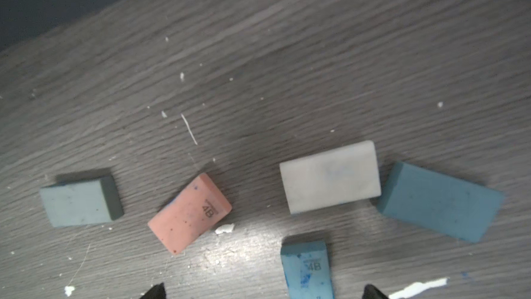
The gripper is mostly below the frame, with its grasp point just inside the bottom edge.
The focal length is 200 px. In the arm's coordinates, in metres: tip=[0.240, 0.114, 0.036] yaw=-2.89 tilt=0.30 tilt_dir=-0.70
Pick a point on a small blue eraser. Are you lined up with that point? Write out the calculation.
Small blue eraser: pixel (310, 284)
Going straight down, the gripper lands at: (277, 259)
Gap right in the picture ≈ 0.020 m
Gap up in the picture ≈ -0.007 m
Picture right, in the arm's axes = (cos(yaw), sin(yaw)) = (cos(-2.89), sin(-2.89)) = (-0.969, -0.249)
Picture up, in the arm's axes = (-sin(yaw), cos(yaw)) = (0.249, -0.969)
Move = gap right · picture right + gap up · picture up = 0.020 · (-0.969, -0.249) + (-0.007) · (0.249, -0.969) = (-0.021, 0.002) m
Goal = tip + move = (0.240, 0.114) + (-0.021, 0.002) = (0.219, 0.116) m
Distance to move = √((-0.021)² + 0.002²) = 0.021 m
Lined up (within 0.02 m)? 0.021 ≥ 0.02, so no
